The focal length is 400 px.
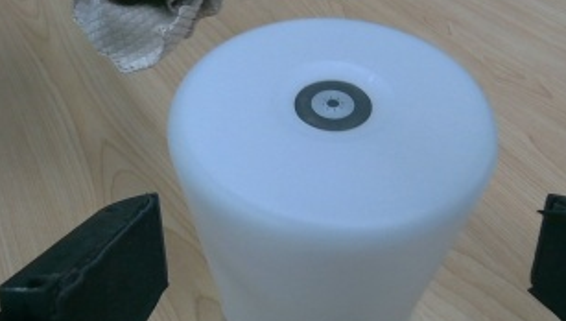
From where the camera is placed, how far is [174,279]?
198mm

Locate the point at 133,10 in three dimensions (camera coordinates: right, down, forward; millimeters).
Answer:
(-51, -51, 144)

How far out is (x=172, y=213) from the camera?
22.5cm

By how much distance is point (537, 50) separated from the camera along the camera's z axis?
0.322 m

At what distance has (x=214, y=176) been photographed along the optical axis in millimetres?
86

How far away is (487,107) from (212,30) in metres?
0.289

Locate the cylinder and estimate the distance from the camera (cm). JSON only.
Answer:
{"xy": [329, 202], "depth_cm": 8.1}

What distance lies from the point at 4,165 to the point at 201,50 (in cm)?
15.6

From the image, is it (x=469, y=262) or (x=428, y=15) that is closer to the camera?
(x=469, y=262)

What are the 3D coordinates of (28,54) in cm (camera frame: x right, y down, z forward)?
(-19.7, -8.2, 33.1)

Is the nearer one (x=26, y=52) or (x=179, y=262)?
(x=179, y=262)

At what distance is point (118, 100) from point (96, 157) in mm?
54

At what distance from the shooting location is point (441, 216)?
81 millimetres

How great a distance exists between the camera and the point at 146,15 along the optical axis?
0.472 ft

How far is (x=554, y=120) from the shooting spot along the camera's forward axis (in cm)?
26.5

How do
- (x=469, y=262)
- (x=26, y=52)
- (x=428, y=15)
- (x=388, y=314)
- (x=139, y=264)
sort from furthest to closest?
(x=428, y=15)
(x=26, y=52)
(x=469, y=262)
(x=388, y=314)
(x=139, y=264)

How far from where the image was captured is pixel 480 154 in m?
0.090

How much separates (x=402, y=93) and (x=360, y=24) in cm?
3.3
